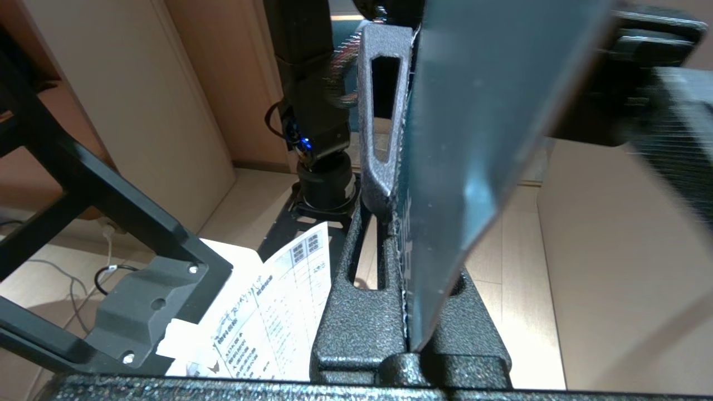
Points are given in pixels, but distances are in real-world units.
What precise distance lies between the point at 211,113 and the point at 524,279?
4.030 ft

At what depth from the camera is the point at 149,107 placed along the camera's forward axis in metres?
1.101

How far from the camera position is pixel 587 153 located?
33.01 inches

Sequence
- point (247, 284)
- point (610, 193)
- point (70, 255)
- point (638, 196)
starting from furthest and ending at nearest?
point (70, 255) > point (610, 193) > point (638, 196) > point (247, 284)

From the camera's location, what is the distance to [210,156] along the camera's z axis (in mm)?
1375

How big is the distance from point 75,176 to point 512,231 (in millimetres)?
1212

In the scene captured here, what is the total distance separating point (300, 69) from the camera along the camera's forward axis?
388 mm

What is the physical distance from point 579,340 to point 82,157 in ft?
3.106

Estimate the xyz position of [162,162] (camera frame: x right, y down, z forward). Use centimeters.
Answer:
(-63.5, -12.9, 117.0)

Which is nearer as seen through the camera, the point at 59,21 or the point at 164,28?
the point at 59,21

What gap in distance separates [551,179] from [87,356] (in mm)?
1190

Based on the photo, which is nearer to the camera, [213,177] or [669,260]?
[669,260]

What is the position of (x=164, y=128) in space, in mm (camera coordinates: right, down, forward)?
(-628, -237, 1162)

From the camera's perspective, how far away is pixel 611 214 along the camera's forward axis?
0.693 m

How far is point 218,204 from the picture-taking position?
1439 millimetres

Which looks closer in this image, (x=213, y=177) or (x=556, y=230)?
(x=556, y=230)

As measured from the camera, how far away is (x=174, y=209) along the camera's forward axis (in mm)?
1237

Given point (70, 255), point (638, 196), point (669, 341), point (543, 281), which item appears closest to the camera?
point (669, 341)

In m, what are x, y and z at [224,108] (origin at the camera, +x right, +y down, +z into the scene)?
(-0.501, -0.352, 1.350)

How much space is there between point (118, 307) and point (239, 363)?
0.297ft

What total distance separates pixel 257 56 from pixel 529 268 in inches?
42.90

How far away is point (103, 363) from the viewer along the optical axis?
0.565 ft

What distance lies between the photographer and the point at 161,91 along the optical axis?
3.738 ft
